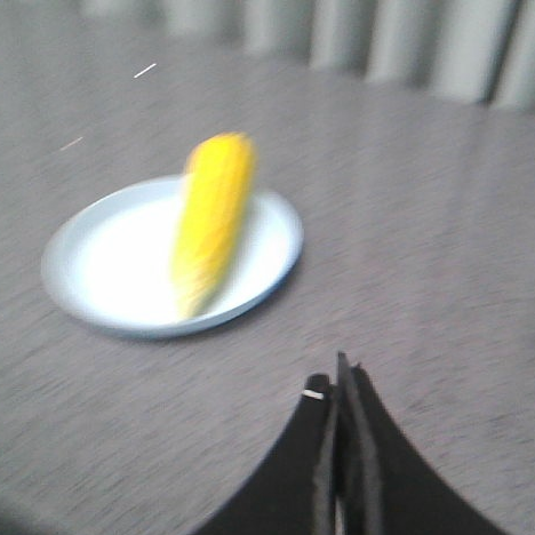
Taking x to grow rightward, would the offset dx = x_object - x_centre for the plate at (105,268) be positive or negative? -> negative
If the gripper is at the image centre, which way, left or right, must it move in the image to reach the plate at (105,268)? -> left
